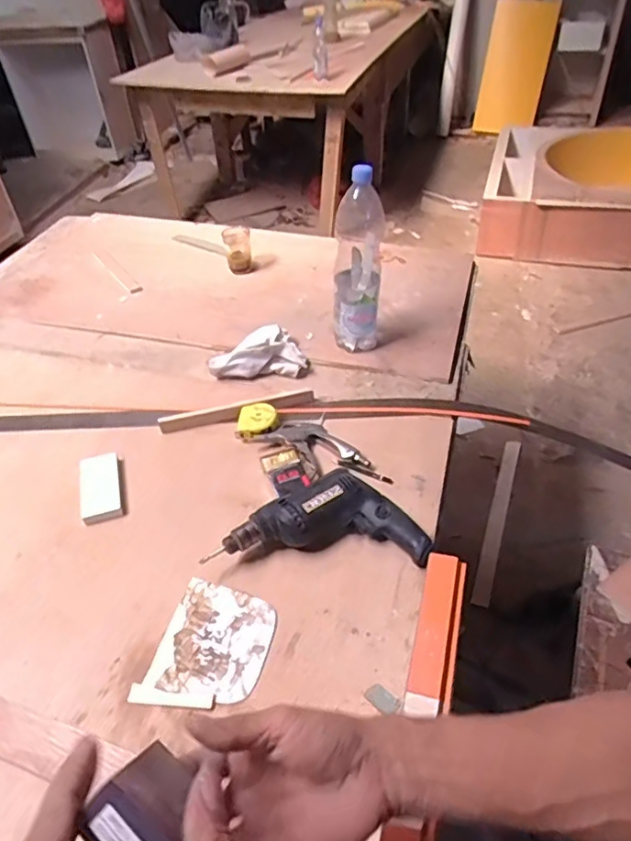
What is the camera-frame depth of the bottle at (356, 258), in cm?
103.8
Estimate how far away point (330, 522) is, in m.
0.774
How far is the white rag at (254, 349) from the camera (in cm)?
109.4
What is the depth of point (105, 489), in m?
0.881
